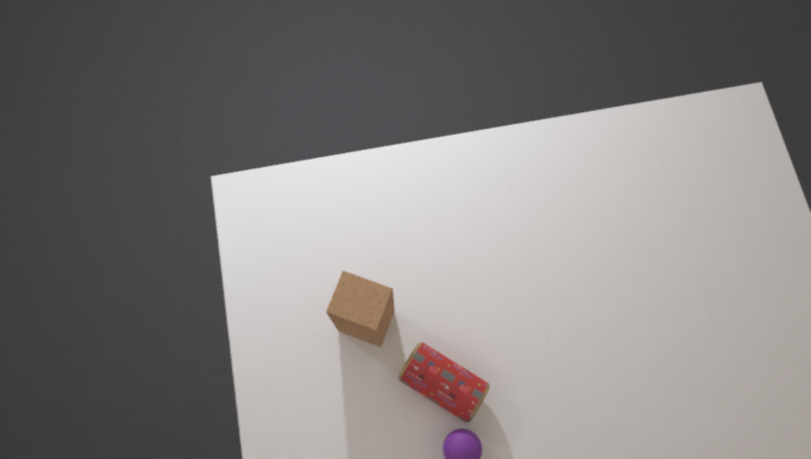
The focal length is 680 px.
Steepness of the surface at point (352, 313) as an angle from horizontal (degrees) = 0
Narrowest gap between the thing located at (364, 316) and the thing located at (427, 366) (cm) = 4.7
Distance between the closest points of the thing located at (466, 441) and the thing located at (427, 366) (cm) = 0.8
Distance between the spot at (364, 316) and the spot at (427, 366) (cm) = 14.9
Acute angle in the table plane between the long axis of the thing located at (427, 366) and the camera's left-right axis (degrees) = 32
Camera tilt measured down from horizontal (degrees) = 73
